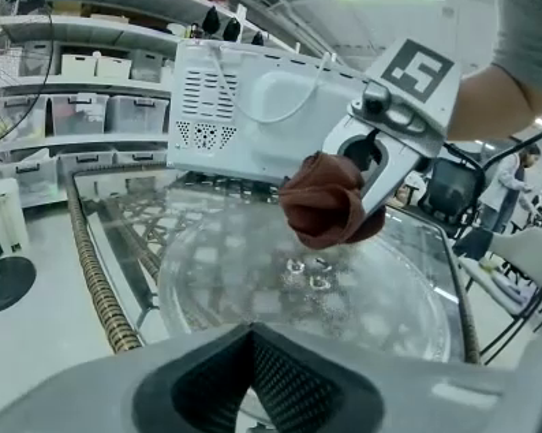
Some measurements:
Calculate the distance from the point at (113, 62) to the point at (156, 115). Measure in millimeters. Looks like 510 millimeters.
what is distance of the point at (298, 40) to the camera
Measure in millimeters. Looks like 2832 millimeters.
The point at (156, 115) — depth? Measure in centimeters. Estimated at 138.4 centimeters.
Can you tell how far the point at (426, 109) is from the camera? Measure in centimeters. Around 15.1 centimeters.
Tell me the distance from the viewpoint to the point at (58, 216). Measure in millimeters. I'd estimate 1082 millimeters.
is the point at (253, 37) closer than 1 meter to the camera No
